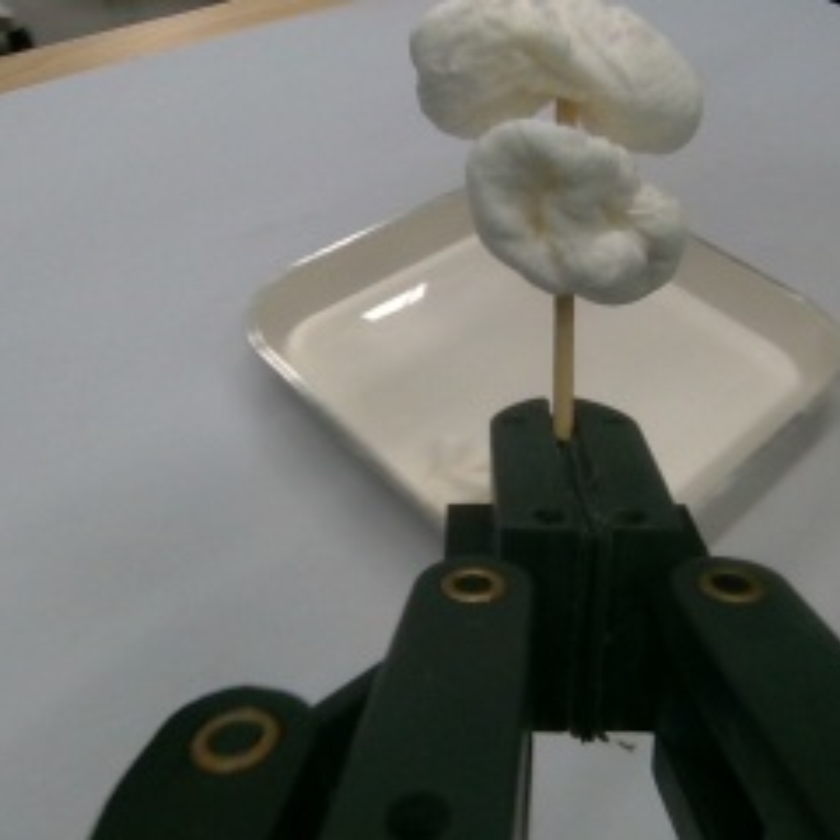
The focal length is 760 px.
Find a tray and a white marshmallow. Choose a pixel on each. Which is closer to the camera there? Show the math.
Tray: pixel (400, 323), depth ≈ 26.2 cm
White marshmallow: pixel (579, 225), depth ≈ 9.8 cm
Comparison: 9.8 < 26.2
Closer to the camera: white marshmallow
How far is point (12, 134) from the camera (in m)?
0.339
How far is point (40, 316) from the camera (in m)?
0.259
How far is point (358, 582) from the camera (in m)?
0.196
